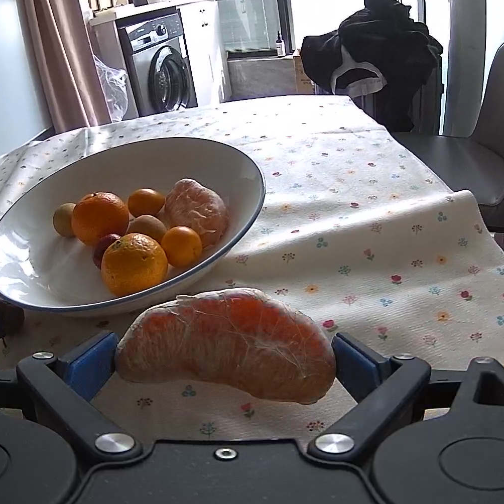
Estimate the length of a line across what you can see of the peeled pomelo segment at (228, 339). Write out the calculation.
Actual size ≈ 3.6 cm
Opposite edges: (222, 385), (236, 288)
Size in pixels = √((236 − 222)² + (385 − 288)²) = 98 px
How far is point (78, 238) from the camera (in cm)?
26.1
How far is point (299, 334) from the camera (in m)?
0.13
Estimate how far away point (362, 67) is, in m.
1.00
